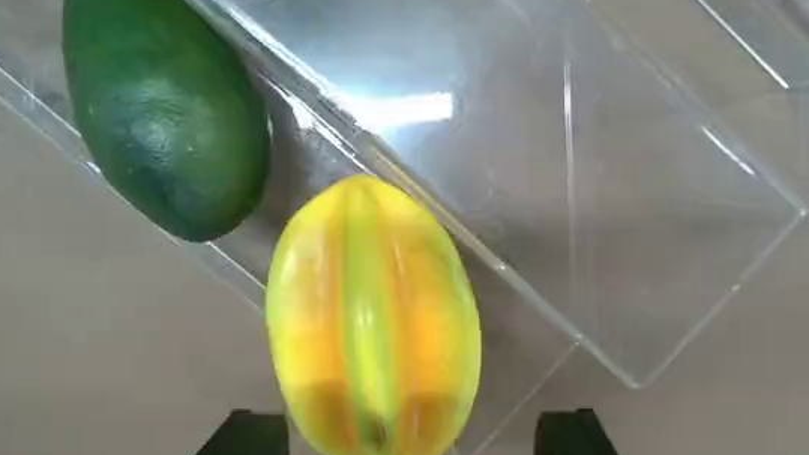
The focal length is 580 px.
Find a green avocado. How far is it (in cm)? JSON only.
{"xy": [167, 102], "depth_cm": 17.5}
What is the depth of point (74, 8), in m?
0.183
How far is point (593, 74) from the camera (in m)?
0.263
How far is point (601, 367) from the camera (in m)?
0.280
